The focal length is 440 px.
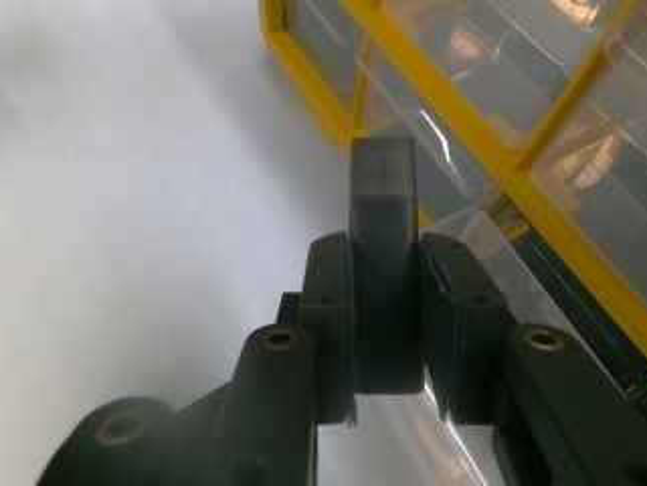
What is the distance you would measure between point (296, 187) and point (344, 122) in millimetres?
59

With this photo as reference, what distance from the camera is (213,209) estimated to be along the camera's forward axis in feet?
1.02

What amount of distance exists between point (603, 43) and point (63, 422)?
0.30 metres

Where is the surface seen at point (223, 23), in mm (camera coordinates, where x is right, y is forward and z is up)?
(-90, 400, 199)

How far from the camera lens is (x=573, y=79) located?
14.6 centimetres

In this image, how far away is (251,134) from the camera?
0.34m

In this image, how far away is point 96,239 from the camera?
297 millimetres

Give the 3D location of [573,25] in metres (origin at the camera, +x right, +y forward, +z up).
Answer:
(0.084, 0.143, 0.074)

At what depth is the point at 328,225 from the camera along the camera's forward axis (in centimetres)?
30.7

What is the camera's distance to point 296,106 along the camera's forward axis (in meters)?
0.36

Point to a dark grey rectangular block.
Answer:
(383, 183)

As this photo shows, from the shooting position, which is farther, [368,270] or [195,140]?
[195,140]

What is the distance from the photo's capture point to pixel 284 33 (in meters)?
0.36

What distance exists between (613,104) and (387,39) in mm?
123

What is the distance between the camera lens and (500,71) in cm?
17.9

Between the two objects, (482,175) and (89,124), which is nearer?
(482,175)

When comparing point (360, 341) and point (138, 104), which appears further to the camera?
point (138, 104)

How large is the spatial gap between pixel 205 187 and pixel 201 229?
35mm
